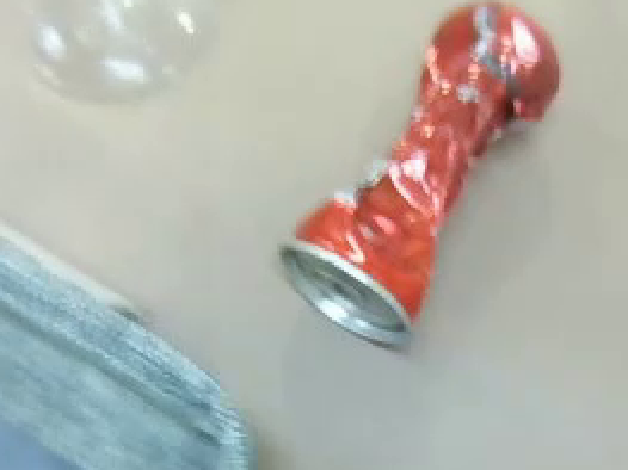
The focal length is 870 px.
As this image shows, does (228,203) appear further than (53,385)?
Yes

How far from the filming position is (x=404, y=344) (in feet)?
1.032

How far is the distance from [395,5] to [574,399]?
0.178m

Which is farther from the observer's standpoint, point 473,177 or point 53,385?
point 473,177

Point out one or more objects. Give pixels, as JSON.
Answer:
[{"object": "Plastic basket", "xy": [13, 320]}]

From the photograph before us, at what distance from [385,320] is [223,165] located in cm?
9.0

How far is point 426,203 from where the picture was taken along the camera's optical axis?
0.940 ft

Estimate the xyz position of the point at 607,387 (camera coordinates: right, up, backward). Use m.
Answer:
(0.111, -0.056, -0.312)

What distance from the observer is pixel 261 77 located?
34.8 cm

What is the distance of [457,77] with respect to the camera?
300 mm

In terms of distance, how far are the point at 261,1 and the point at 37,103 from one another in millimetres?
103

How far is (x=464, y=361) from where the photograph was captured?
0.313 meters

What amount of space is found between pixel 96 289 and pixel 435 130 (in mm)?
136

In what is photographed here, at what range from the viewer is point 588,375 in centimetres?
31.3

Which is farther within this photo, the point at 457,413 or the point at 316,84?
the point at 316,84

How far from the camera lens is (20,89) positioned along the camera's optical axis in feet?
1.128

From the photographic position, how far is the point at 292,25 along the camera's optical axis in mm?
357

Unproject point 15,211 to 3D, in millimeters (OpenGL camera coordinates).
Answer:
(-117, 11, -327)
